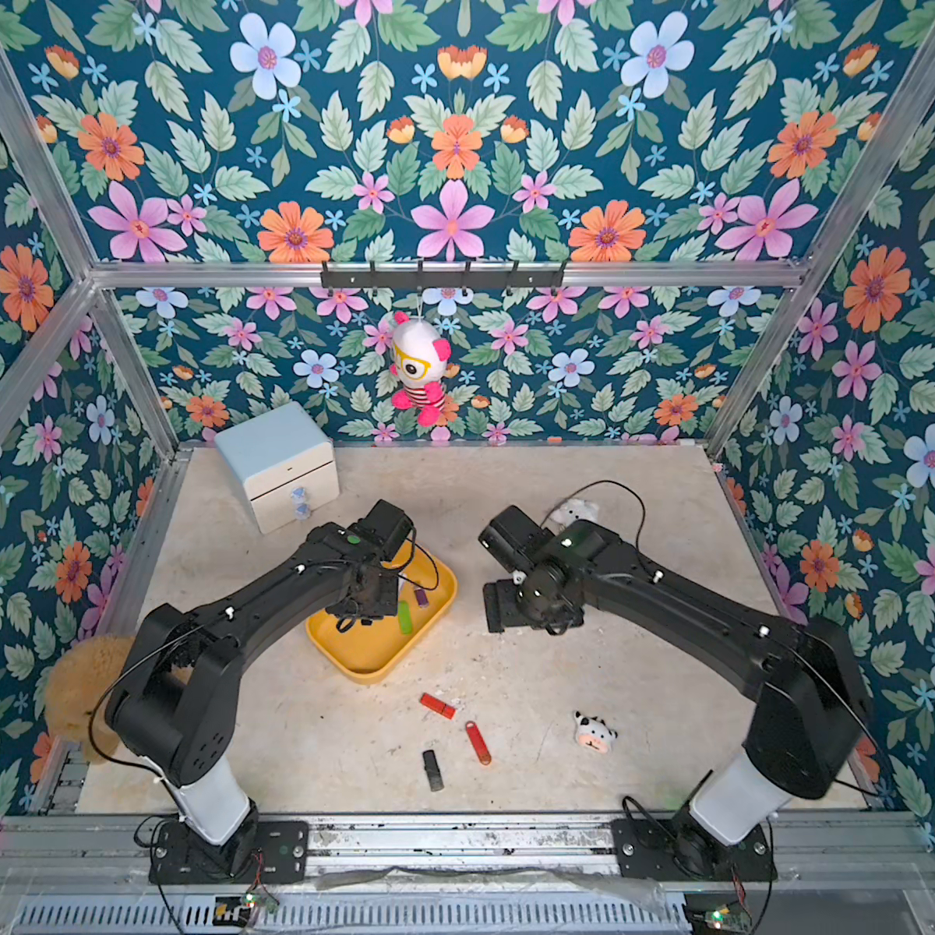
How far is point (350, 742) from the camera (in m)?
0.847
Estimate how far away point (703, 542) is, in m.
1.084
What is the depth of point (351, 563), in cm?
62.3
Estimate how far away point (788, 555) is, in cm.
104.1
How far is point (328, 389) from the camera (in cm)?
116.5
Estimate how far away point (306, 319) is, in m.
1.039
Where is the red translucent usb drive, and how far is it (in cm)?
(479, 744), 84.4 cm
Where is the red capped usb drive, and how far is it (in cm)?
(449, 712), 87.2 cm
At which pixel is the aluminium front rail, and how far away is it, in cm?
(459, 873), 73.6 cm
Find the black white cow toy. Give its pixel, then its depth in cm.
(594, 732), 82.9 cm
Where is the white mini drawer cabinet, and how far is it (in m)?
(275, 452), 1.002 m
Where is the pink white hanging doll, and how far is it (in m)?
(422, 366), 0.990 m
